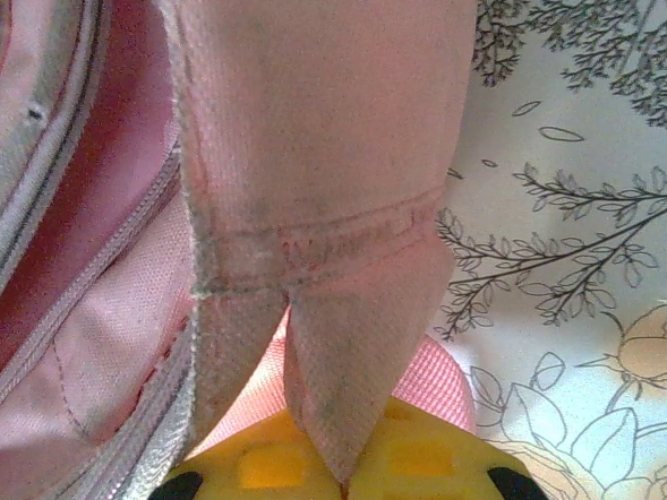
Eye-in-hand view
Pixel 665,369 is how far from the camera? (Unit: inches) 3.8 in
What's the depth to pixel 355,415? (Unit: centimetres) 7.2 cm
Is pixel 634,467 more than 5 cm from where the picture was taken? yes
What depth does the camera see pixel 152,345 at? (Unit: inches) 5.4 in
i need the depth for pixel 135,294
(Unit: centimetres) 13.8 cm
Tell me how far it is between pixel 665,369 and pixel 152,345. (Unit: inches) 5.4 in
